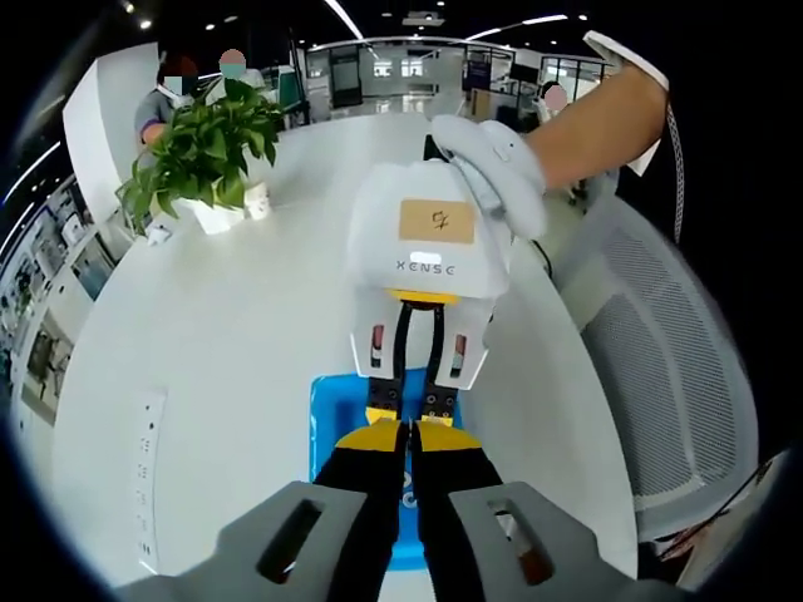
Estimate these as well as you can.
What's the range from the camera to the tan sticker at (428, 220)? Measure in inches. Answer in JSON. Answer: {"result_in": 3.5}
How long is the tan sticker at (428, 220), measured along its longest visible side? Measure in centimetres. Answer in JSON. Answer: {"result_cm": 2.5}
